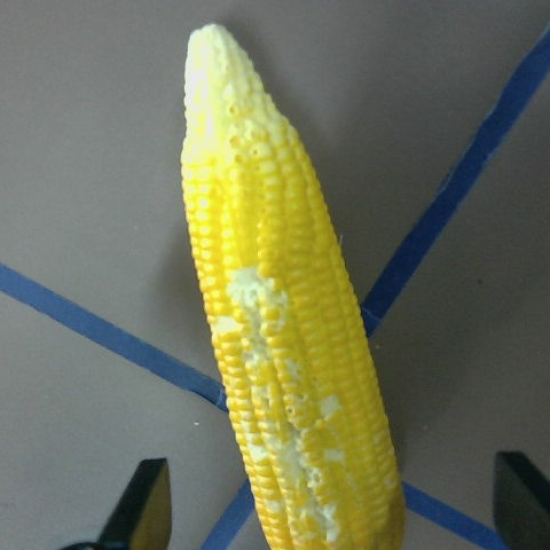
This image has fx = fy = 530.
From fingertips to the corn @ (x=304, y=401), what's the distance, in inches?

0.8

